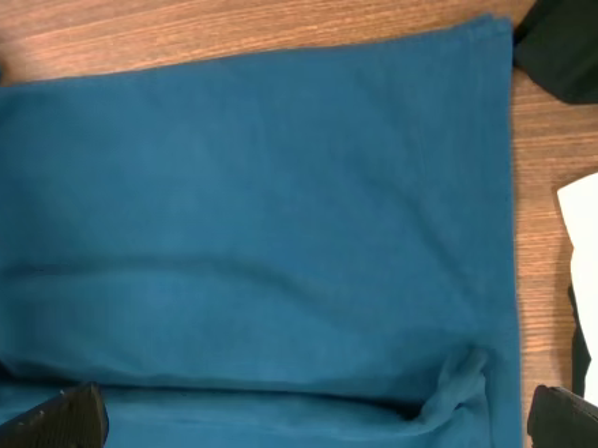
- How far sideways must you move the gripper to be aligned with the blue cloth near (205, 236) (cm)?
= left: 9.5
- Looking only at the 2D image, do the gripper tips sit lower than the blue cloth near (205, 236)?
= yes
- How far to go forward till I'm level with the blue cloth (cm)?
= 23.9
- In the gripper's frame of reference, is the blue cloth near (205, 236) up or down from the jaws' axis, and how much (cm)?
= down: 6.4
